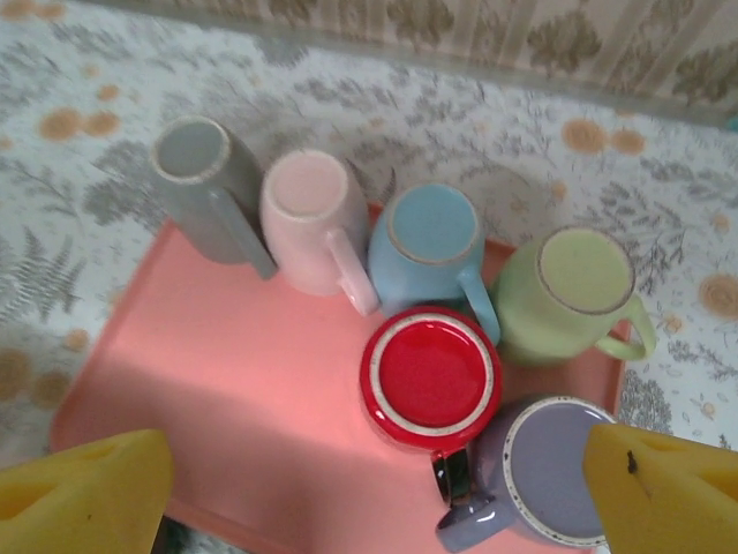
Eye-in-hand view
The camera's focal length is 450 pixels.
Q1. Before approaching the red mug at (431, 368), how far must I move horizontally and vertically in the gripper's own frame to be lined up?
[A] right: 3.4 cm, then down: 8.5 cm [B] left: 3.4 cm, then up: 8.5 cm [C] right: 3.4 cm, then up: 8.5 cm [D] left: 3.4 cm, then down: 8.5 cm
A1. [A] right: 3.4 cm, then down: 8.5 cm

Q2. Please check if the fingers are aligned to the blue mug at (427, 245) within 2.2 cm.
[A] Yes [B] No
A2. [B] No

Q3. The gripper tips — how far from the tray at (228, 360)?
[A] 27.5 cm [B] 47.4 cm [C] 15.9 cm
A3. [A] 27.5 cm

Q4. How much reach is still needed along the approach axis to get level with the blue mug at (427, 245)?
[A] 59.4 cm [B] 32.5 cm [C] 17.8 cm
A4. [C] 17.8 cm

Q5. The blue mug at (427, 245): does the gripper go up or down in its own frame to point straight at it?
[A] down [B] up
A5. [A] down

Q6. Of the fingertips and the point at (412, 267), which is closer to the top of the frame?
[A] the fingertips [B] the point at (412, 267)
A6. [B] the point at (412, 267)

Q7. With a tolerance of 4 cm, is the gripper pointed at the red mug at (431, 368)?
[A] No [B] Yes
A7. [A] No

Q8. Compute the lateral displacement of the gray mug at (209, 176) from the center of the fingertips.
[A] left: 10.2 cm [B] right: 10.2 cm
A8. [A] left: 10.2 cm

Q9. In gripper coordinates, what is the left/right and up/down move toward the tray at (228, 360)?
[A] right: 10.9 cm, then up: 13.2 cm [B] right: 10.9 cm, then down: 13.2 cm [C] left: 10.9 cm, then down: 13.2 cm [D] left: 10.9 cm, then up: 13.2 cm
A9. [C] left: 10.9 cm, then down: 13.2 cm

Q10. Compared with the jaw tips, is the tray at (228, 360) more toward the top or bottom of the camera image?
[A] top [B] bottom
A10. [A] top

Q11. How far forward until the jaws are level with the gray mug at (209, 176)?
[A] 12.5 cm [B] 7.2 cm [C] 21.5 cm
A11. [C] 21.5 cm

